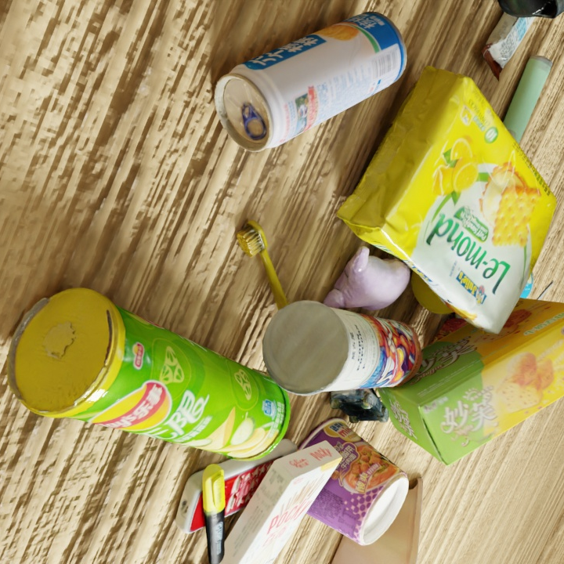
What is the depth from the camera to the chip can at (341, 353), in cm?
63.4
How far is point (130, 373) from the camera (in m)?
0.442
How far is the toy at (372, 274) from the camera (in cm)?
67.0
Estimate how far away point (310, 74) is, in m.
0.445
